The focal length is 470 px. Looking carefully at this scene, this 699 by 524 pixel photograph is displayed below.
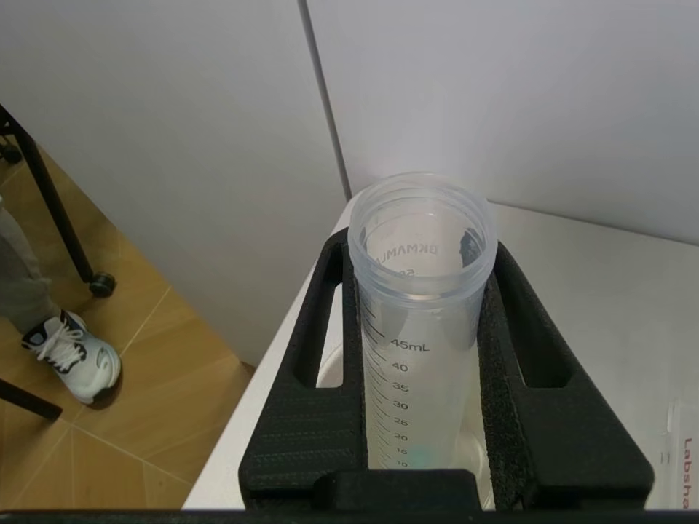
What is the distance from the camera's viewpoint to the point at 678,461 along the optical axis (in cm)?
20.9

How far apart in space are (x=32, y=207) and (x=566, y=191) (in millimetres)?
1835

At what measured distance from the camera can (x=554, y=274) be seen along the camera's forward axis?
280mm

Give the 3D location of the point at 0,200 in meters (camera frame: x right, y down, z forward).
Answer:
(-0.675, -0.120, 0.937)

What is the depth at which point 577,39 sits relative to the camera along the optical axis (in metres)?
0.205

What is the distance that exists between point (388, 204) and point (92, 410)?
1.286 m

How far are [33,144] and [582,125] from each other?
1.342 metres

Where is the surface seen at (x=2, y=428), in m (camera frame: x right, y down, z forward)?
(-0.853, 0.410, 1.197)

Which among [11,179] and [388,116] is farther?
[11,179]

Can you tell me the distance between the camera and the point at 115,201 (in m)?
0.647

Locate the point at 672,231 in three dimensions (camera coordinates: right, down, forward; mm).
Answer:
(194, -18, 270)

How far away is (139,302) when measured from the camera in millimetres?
1332

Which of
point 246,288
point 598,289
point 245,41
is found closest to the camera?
point 598,289

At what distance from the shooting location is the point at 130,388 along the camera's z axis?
46.80 inches

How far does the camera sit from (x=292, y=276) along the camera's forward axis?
60.3 centimetres

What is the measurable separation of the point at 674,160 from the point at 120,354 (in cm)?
130.5

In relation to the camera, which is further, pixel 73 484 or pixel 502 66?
pixel 73 484

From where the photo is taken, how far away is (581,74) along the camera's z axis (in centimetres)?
21.7

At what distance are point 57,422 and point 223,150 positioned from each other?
1079mm

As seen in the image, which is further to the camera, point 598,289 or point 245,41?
point 245,41

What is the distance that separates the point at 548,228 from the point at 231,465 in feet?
0.770

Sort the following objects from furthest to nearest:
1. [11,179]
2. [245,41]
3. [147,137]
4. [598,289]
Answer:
[11,179], [147,137], [245,41], [598,289]

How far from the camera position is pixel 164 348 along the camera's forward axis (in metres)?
1.234
